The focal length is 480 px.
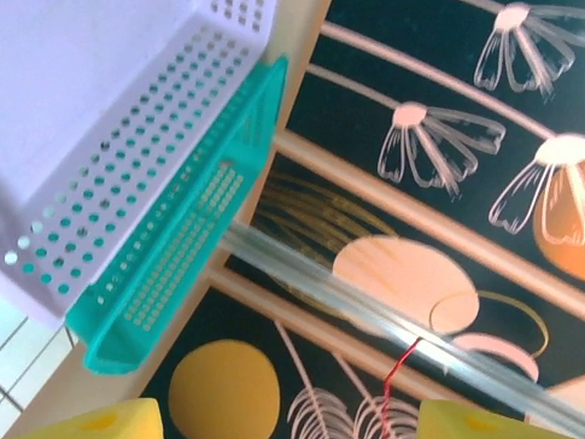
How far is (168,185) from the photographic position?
0.425 m

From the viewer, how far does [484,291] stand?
0.734 meters

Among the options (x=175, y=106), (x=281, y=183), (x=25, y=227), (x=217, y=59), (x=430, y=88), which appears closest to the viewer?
(x=25, y=227)

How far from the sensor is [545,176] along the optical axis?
55.4 cm

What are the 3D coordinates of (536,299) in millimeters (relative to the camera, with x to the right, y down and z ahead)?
(358, 118, 700)

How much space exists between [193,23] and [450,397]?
2.393ft

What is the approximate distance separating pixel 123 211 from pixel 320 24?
0.309 m

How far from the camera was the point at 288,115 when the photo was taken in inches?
25.54

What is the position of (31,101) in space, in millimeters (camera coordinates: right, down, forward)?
(-175, -79, 320)

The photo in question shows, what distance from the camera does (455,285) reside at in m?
0.751

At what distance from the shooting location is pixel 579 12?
432mm

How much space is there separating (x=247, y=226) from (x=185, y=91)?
1.468 feet

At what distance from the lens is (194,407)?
0.714m

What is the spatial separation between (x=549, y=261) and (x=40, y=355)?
659mm

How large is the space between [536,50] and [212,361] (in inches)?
23.96

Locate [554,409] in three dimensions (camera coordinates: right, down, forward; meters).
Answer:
(0.477, 0.346, 0.854)

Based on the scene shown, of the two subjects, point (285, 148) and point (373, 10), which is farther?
point (285, 148)

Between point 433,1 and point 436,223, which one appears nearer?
point 433,1

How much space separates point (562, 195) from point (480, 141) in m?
0.117

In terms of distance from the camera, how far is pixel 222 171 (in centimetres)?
68.3

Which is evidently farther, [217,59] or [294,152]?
[294,152]

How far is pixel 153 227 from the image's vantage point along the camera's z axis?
0.408 m

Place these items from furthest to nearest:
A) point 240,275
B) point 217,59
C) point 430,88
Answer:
point 240,275, point 430,88, point 217,59
